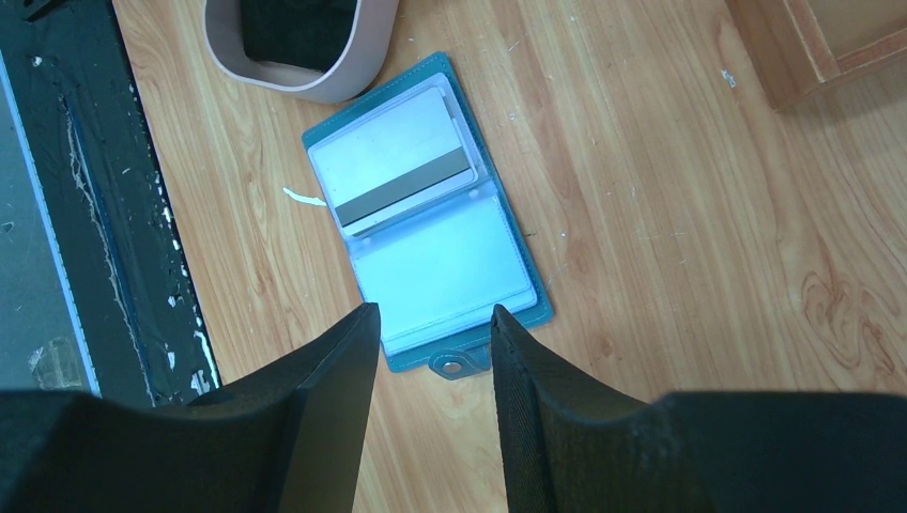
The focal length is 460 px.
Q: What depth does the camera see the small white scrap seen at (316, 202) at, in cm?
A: approximately 29.1 centimetres
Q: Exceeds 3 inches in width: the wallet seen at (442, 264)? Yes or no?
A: yes
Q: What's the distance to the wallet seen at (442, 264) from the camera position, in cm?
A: approximately 25.6 centimetres
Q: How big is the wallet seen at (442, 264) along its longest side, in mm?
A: approximately 172 millimetres
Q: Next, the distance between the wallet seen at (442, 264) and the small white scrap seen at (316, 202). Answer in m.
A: approximately 0.096 metres
